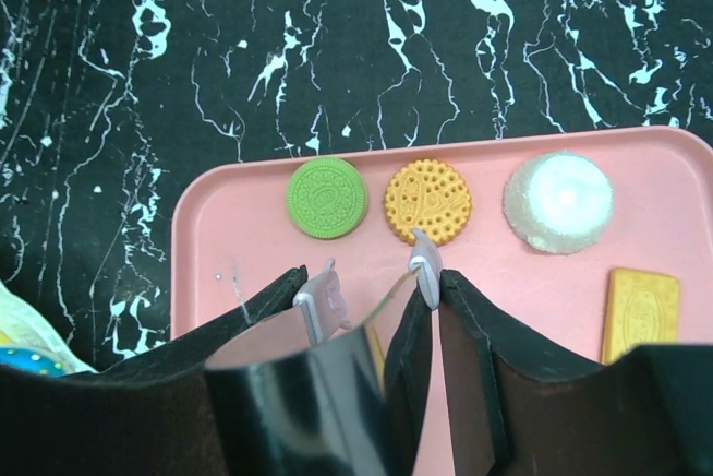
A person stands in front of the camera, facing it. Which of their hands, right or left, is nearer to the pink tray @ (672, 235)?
left
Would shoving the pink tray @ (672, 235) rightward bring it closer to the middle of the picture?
no
